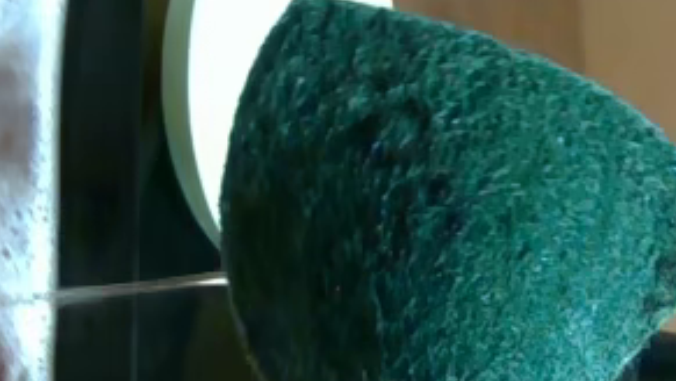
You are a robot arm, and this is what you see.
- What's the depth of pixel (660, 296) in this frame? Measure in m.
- Roughly 0.082m.
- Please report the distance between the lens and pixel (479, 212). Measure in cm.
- Roughly 8.1cm.
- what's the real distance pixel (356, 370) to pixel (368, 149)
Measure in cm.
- Roughly 2.5cm.
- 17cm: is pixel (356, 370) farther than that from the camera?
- No.
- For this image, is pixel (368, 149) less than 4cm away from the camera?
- No.
